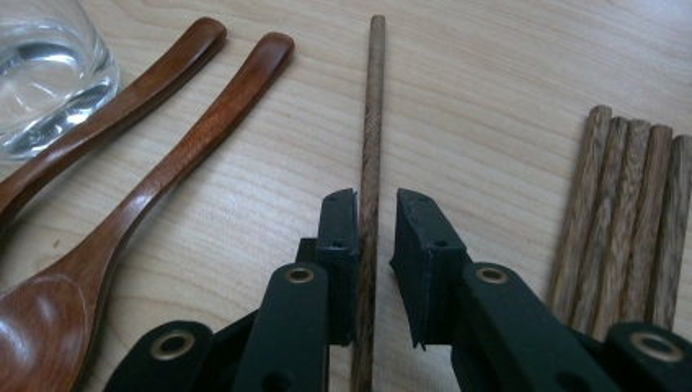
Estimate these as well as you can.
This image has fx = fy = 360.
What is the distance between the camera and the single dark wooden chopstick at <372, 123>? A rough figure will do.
About 137 mm.
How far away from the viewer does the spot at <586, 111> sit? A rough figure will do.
About 145 mm.
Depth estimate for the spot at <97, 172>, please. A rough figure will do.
About 131 mm.
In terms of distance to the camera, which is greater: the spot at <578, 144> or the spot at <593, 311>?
The spot at <578, 144>.
